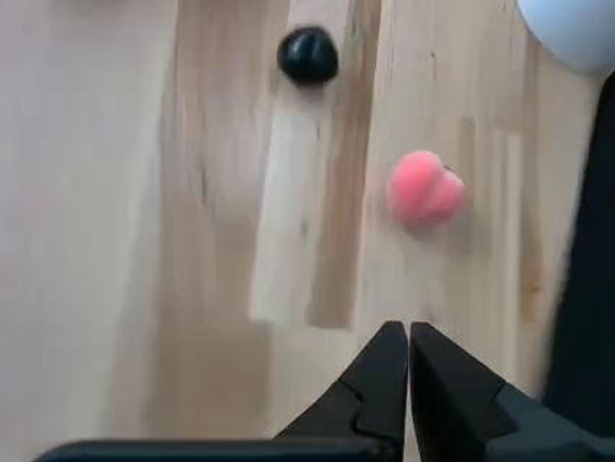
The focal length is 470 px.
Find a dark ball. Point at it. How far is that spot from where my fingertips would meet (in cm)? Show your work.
Where the fingertips would meet: pixel (415, 346), depth ~ 11.0 cm
Dark ball: pixel (308, 54), depth ~ 18.6 cm
Ahead = object depth - fingertip depth = 18.6 - 11.0 = 7.6 cm
Right of the fingertips ~ -3.5 cm
Down from the fingertips ~ -10.3 cm
Distance = sqrt(ahead**2 + right**2 + down**2) = sqrt(7.6**2 + (-3.5)**2 + (-10.3)**2) = 13.3 cm
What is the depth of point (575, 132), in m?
0.267
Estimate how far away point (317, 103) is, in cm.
20.4
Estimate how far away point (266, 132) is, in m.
0.193
